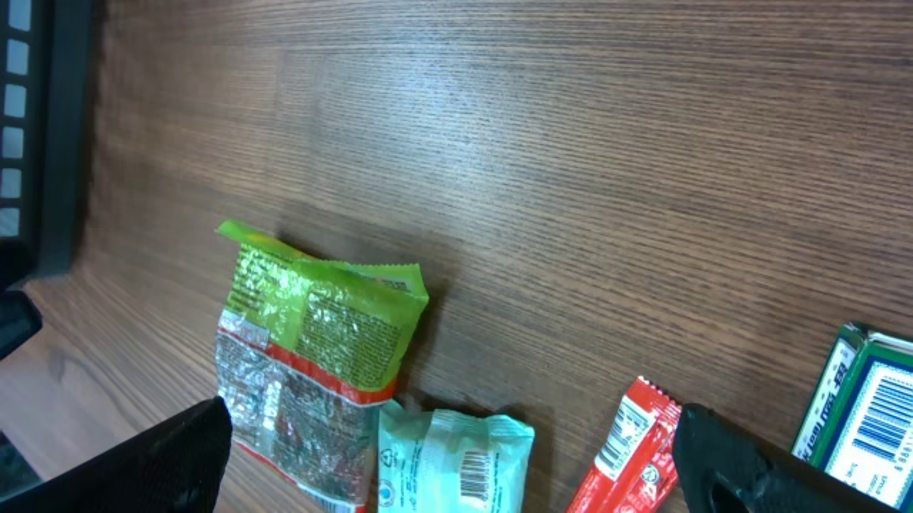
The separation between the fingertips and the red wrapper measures 0.132m.
